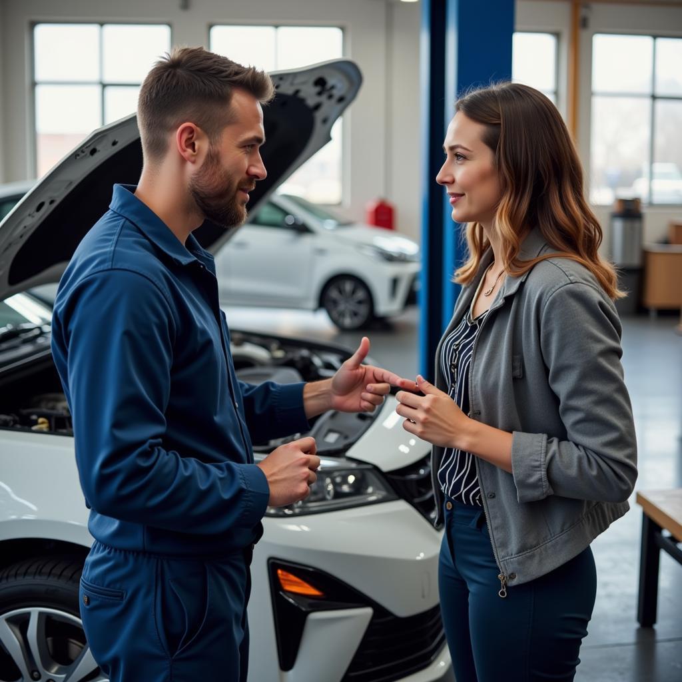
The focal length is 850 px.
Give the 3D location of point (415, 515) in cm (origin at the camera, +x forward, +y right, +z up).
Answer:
(232, 20, -48)

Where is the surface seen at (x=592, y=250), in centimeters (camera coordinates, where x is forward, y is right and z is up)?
(160, 47, 17)

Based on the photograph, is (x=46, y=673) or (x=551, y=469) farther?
(x=46, y=673)

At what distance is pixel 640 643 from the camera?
293cm

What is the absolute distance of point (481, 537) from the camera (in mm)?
1611

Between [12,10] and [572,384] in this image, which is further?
[12,10]

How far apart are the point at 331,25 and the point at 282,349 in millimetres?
10565

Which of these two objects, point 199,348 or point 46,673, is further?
point 46,673

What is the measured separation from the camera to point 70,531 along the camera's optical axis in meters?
2.05

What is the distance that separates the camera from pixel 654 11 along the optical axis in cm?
1309

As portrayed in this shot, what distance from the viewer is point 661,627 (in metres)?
3.05

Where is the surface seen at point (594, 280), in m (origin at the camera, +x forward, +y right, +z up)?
(1.52, 0.45, 0.11)

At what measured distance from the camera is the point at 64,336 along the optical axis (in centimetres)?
130

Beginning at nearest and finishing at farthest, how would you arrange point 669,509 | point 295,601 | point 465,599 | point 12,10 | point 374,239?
1. point 465,599
2. point 295,601
3. point 669,509
4. point 374,239
5. point 12,10

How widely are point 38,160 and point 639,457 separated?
440 inches

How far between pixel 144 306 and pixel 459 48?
2.18 m

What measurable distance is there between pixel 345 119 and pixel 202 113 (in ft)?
40.1

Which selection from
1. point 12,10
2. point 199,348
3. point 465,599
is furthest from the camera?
point 12,10

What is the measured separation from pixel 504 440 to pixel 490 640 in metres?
0.37

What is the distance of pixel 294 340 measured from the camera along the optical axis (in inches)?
147

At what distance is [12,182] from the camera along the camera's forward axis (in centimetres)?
1320

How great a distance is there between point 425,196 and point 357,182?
995cm

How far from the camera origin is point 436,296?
3.62 metres
